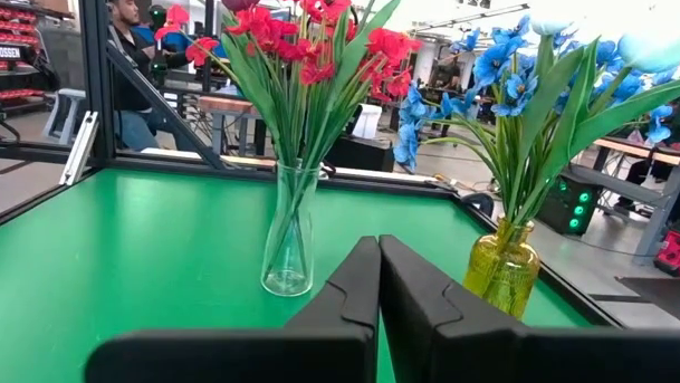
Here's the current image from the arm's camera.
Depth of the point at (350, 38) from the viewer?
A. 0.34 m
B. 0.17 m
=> A
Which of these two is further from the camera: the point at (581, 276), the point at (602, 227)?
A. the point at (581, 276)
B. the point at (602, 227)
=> B
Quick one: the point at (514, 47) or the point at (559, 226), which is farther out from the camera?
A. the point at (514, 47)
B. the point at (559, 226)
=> B
